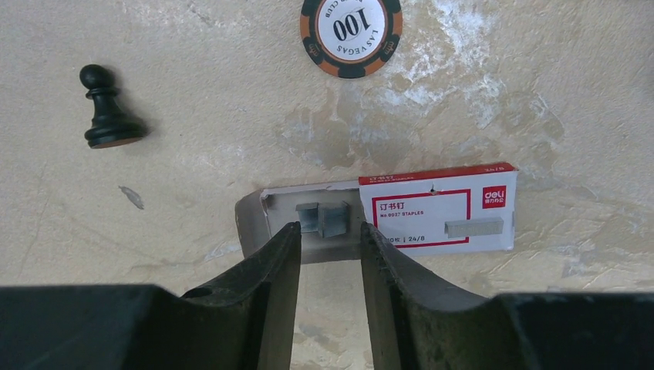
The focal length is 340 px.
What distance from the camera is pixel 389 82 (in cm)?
13.9

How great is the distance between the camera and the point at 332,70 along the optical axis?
0.136 m

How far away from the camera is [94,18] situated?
5.23 inches

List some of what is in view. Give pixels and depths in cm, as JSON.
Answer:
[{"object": "red-and-white staple box", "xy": [436, 210], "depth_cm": 14.7}, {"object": "black pawn", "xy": [108, 112], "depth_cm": 13.5}]

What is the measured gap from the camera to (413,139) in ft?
0.486

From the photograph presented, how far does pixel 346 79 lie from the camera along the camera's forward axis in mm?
137

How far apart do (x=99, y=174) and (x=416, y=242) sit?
0.153 meters

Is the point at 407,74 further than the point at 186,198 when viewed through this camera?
No

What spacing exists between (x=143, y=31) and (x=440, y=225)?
0.490 feet

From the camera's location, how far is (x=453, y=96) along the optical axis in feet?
0.462

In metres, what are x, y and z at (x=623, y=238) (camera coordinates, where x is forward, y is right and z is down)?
(0.164, 0.144, 0.024)

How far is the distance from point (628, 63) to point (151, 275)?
0.795 ft

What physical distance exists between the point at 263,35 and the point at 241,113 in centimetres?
3.3

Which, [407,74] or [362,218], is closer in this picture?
[407,74]

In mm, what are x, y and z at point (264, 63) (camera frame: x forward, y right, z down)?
(138, -29, -52)

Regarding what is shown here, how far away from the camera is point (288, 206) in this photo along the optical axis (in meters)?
0.160

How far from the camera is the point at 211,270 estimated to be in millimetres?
177

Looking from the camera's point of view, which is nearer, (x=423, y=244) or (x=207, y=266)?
(x=423, y=244)
